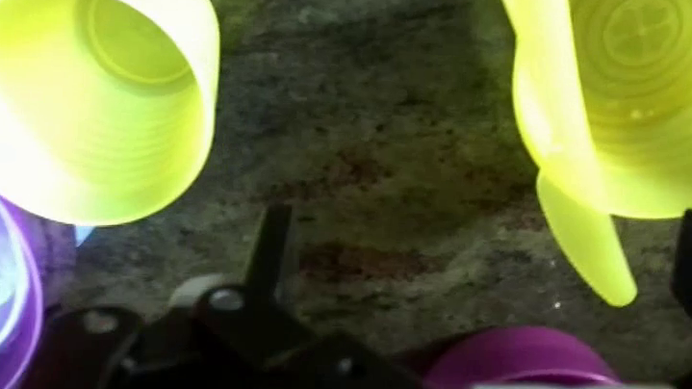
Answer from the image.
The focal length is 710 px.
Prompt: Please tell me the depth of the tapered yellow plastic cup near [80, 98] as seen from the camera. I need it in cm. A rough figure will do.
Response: 26 cm

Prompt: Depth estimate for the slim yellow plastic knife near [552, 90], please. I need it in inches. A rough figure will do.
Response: 9 in

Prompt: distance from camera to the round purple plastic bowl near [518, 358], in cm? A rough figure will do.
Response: 32 cm

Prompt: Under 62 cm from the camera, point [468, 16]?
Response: Yep

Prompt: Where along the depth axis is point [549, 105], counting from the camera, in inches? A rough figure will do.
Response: 9 in

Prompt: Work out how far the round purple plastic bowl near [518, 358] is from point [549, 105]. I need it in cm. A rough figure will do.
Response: 13 cm

